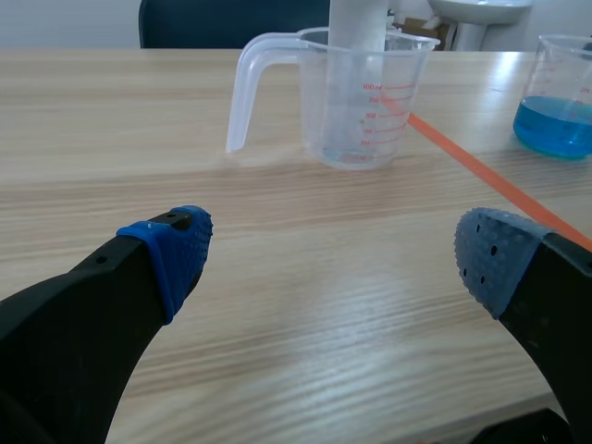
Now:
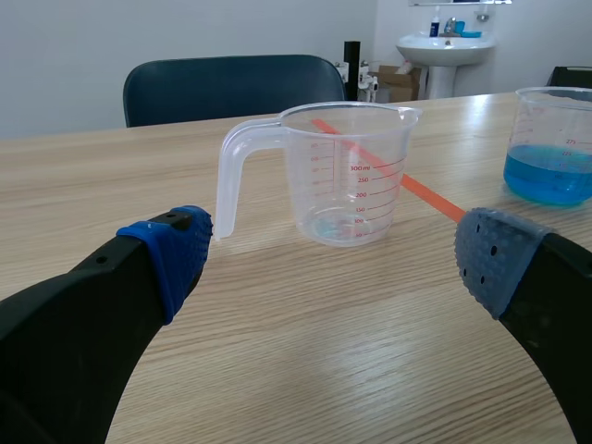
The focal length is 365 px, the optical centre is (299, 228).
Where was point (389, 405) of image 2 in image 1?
[373, 296]
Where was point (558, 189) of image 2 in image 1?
[563, 140]
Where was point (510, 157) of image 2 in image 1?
[522, 106]
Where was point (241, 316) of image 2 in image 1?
[246, 217]
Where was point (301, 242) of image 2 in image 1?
[307, 164]
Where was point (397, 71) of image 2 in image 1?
[424, 25]
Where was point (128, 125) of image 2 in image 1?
[142, 46]
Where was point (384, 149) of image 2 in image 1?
[397, 72]
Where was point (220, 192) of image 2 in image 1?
[235, 104]
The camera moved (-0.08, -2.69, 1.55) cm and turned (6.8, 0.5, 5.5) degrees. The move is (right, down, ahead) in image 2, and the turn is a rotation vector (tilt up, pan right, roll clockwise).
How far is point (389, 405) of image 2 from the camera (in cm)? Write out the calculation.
Same point in image 1: (373, 296)
Lens distortion: small
With the camera's turn undone = (373, 296) rotated by (-6.8, -0.5, -5.5) degrees = (380, 334)
Parallax in y = 334 - 405 = -71 px
Pixels from centre = 334 - 228 = 106 px
Depth = (focal length * move down - pixels from centre * move ahead) / parallax = (365 * (-2.69) - 106 * 1.55) / (-71) = (-981.85 - 164.3) / (-71) = -1146.15 / (-71) = 16.1 cm
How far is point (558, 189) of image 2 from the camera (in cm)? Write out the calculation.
Same point in image 1: (563, 140)
Lens distortion: small
With the camera's turn undone = (563, 140) rotated by (-6.8, -0.5, -5.5) degrees = (544, 161)
Parallax in y = 161 - 189 = -28 px
Pixels from centre = 161 - 228 = -67 px
Depth = (focal length * move down - pixels from centre * move ahead) / parallax = (365 * (-2.69) - (-67) * 1.55) / (-28) = (-981.85 - (-103.85)) / (-28) = -878 / (-28) = 31.4 cm
